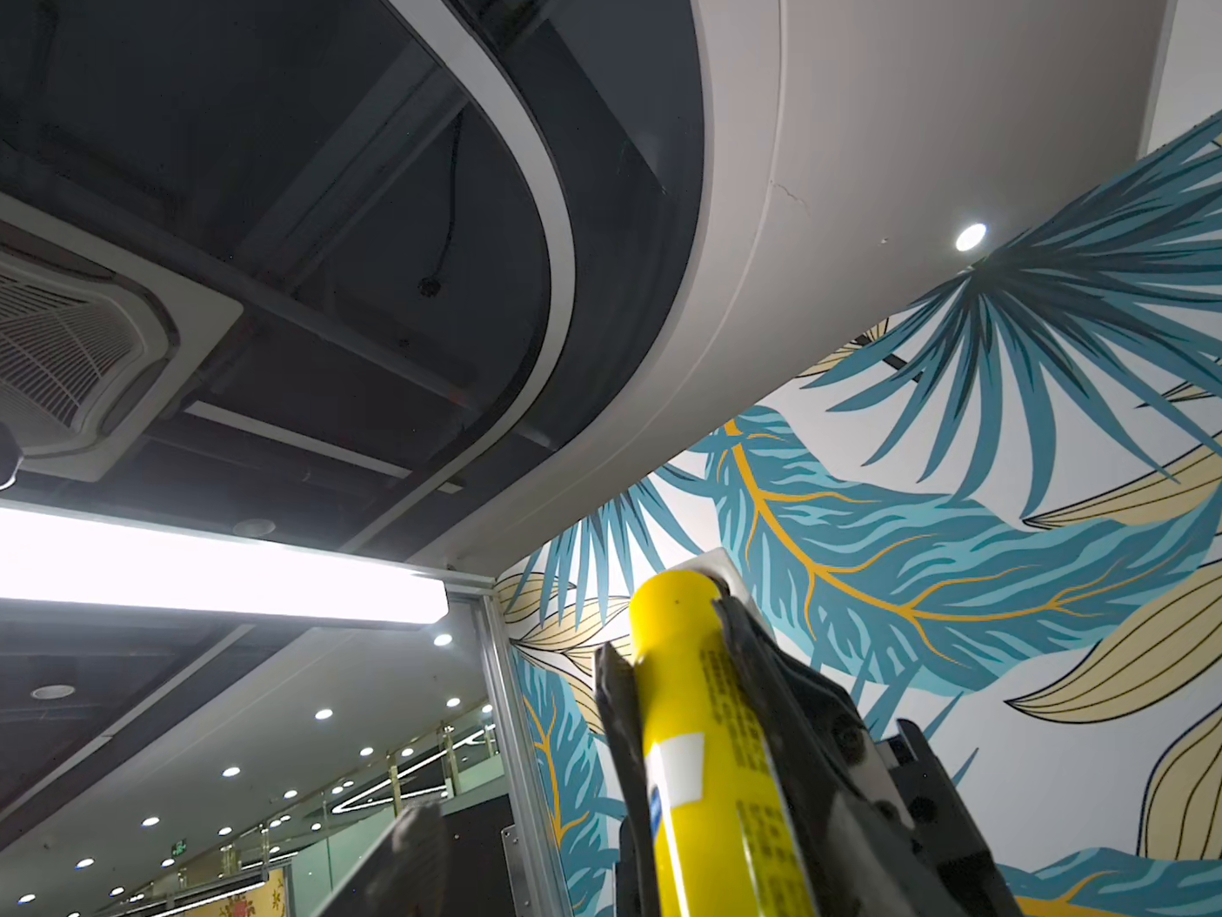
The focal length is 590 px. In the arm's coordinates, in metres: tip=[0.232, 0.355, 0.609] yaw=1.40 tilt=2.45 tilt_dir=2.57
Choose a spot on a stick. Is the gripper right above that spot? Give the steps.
Stick: at (713, 798)
Going straight down, the gripper lands at: (646, 875)
Error right in the image ≈ 0.014 m
Error up in the image ≈ -0.003 m
Image right, in the arm's axes = (cos(yaw), sin(yaw)) = (cos(1.40), sin(1.40)) = (0.170, 0.985)
Image up, in the arm's axes = (-sin(yaw), cos(yaw)) = (-0.985, 0.170)
Move = error right × image right + error up × image up = 0.014 × (0.170, 0.985) + (-0.003) × (-0.985, 0.170) = (0.005, 0.013) m
Target = tip + move = (0.232, 0.355) + (0.005, 0.013) = (0.237, 0.368) m
Length of the move = √(0.005² + 0.013²) = 0.014 m
Lined up (within 0.02 m)? 0.014 < 0.02, so yes
